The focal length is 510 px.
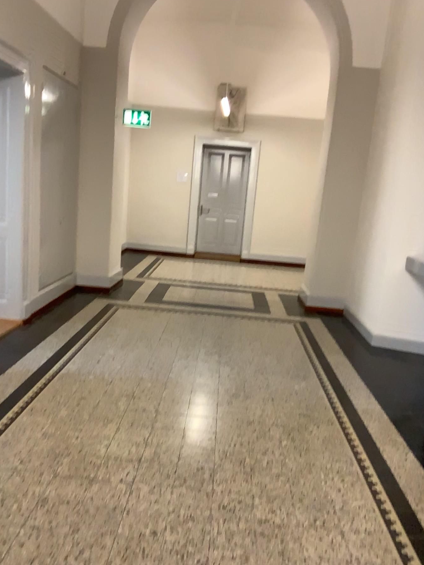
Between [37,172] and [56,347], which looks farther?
[37,172]

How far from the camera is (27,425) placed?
3.00m

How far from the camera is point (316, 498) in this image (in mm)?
2540

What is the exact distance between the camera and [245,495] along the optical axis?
2514 millimetres

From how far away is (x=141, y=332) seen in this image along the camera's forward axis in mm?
4968

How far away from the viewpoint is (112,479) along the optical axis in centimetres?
254

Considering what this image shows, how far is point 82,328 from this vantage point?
4924 mm

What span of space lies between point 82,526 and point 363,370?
9.83ft

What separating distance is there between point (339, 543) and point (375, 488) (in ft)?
1.73

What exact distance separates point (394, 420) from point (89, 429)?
2.05 meters

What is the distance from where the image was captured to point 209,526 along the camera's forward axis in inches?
89.1

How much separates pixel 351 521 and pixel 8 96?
172 inches

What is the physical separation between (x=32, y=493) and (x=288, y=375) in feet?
7.76

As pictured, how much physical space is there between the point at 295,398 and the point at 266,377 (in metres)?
0.41

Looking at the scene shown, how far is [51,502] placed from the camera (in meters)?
2.32

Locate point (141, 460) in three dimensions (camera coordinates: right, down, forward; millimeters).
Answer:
(-383, 967, 2736)

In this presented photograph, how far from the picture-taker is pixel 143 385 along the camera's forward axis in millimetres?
3753

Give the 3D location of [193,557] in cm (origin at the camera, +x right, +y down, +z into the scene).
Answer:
(-8, 113, 206)

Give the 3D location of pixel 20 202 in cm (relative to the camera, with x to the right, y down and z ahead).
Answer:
(-178, -74, 470)
